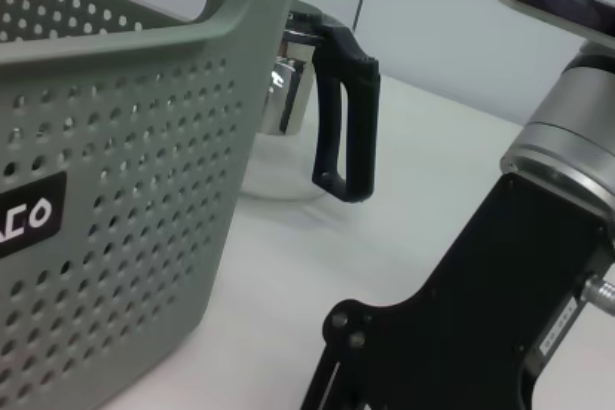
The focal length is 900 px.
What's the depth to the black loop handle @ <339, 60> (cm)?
It's about 55.6cm away.
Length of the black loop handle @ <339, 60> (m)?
Around 0.110m long.
